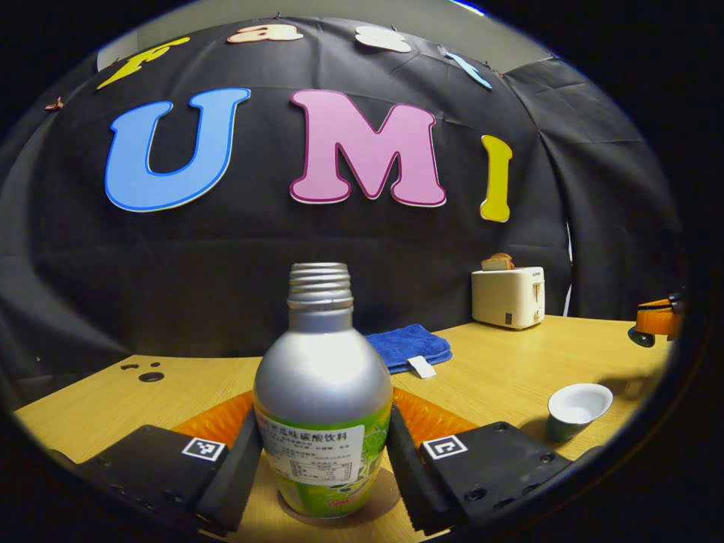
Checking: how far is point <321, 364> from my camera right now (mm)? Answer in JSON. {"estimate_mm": 82}
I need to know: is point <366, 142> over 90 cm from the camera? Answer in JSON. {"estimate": false}
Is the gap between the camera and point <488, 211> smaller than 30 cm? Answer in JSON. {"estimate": false}
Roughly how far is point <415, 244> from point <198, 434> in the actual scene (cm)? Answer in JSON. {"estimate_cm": 49.0}
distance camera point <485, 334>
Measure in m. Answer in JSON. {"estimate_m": 0.519}
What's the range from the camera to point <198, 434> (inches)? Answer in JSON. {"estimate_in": 2.4}
